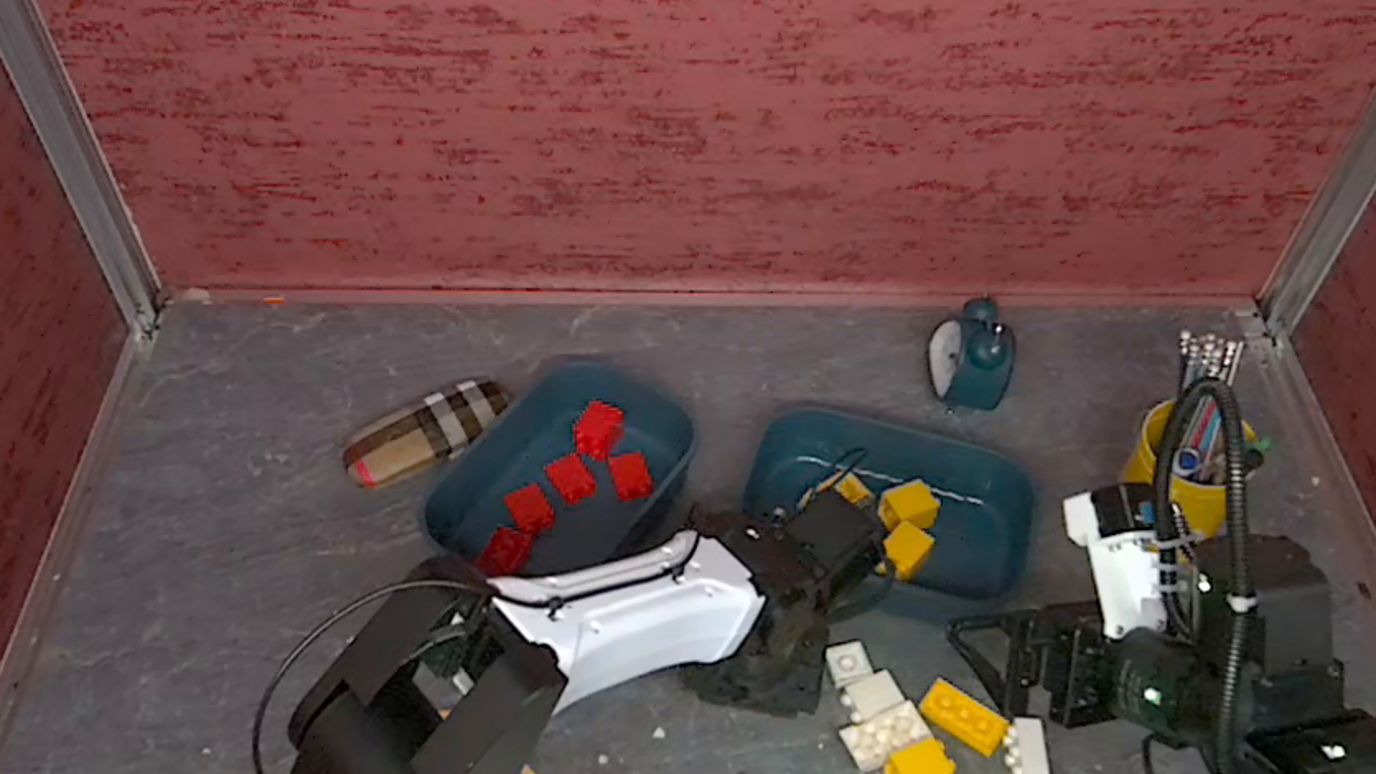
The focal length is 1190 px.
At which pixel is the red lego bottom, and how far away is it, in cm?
(599, 428), 111.0 cm
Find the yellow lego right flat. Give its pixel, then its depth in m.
(987, 730), 0.941 m
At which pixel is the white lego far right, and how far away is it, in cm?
(1025, 755), 90.5 cm
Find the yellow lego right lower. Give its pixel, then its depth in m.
(923, 771), 0.901 m
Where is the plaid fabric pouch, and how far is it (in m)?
(381, 450), 1.091 m
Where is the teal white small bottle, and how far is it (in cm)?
(971, 353), 110.2 cm
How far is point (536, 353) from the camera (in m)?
1.210
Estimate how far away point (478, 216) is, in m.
1.203
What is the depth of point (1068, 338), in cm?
123.4
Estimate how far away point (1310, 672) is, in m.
0.620
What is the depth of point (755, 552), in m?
0.713
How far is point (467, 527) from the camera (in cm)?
105.2
